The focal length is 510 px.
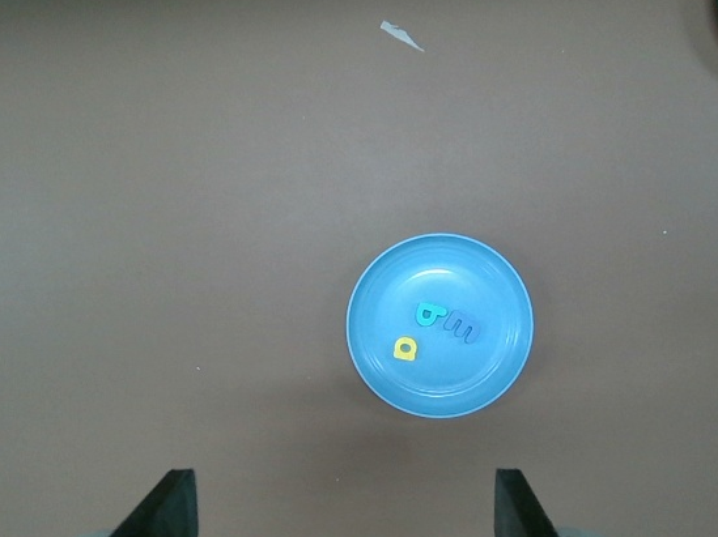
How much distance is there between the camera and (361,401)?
56.6 cm

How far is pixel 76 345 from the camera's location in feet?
1.94

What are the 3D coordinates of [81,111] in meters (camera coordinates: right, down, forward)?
(-0.311, -0.176, 0.586)

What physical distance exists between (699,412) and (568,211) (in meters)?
0.27

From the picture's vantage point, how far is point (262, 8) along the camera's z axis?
57.0 centimetres

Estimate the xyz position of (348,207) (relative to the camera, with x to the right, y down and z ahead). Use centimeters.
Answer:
(-1.1, -6.7, 56.4)

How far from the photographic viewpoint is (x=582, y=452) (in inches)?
21.54

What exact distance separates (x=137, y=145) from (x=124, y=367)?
25.3 centimetres

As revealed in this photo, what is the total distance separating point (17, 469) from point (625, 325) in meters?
0.72

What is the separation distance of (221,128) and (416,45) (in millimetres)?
232

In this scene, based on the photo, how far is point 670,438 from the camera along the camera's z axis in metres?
0.54

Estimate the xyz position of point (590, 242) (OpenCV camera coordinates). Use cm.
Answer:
(25.3, -2.8, 54.3)

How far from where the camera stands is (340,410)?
0.57 metres

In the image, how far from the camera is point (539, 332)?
1.800 ft

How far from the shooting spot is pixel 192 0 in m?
0.58

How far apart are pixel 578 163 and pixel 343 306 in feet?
0.98

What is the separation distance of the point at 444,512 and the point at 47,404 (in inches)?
18.72

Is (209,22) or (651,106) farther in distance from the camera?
(209,22)

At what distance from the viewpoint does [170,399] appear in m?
0.58

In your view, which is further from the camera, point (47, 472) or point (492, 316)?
point (47, 472)

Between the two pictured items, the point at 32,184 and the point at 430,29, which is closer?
the point at 430,29
